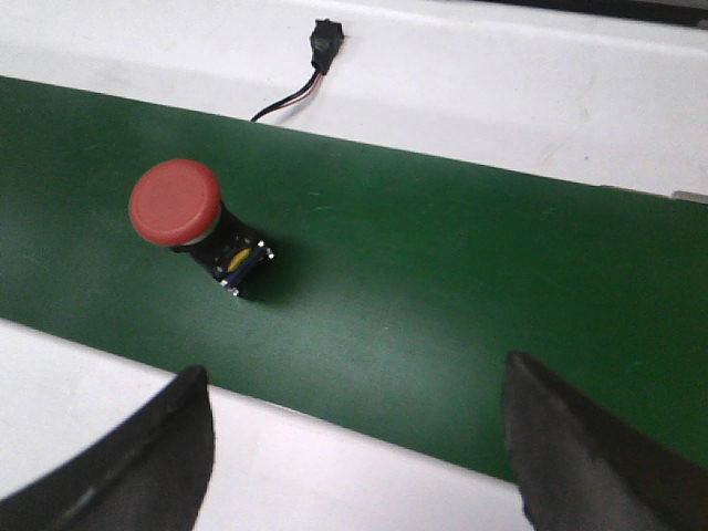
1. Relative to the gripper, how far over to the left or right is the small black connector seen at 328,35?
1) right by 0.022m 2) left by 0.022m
2
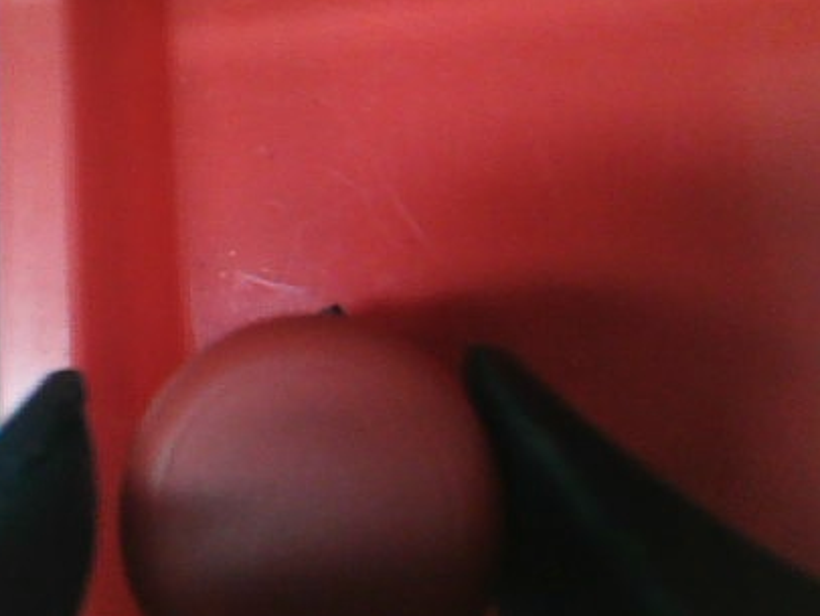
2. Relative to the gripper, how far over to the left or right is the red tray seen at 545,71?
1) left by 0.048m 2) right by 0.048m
2
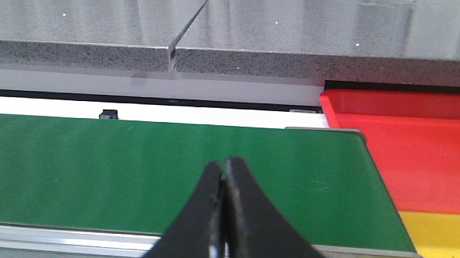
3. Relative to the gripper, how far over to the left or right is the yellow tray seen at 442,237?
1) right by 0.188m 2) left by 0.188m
1
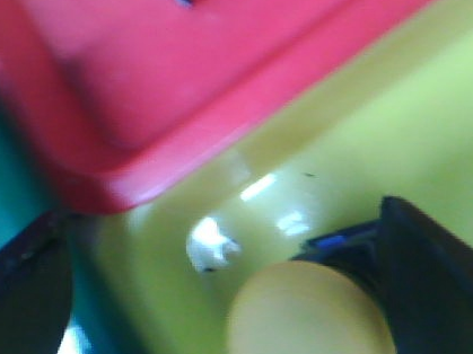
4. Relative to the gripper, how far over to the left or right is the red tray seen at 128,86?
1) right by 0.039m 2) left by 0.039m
2
